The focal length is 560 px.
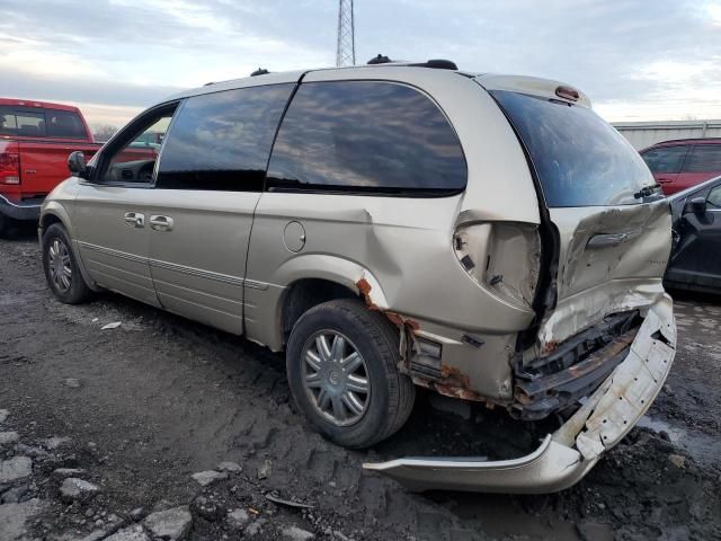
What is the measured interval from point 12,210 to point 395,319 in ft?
23.2

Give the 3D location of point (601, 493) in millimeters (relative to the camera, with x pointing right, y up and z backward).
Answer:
(1131, -1046, -2619)

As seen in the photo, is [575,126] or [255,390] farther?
[255,390]

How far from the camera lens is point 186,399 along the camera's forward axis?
334cm

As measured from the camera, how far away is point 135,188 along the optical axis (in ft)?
12.9

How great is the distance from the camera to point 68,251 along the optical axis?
489 cm

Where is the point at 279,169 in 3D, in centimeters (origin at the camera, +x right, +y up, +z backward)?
(-44, 55, -302)

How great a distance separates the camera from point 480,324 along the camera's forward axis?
2.21m

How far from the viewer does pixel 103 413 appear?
3.13 metres

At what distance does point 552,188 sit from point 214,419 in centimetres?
214

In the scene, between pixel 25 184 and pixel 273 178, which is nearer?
pixel 273 178

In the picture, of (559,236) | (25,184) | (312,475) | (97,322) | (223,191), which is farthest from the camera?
(25,184)

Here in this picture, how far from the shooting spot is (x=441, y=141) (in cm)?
246

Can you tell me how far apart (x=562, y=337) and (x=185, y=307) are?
2.40 m

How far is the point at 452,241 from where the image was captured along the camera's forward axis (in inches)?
88.7

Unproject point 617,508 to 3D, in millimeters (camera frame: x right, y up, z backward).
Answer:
(1161, -1075, -2514)

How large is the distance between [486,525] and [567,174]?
1.58 metres

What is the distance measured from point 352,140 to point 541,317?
1.25 metres

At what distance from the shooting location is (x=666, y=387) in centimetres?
376

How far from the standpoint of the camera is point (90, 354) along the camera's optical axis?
3975 mm

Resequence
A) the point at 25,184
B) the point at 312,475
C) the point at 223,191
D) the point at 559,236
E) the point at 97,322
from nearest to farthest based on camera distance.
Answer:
1. the point at 559,236
2. the point at 312,475
3. the point at 223,191
4. the point at 97,322
5. the point at 25,184

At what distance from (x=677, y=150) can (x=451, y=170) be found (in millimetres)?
7555
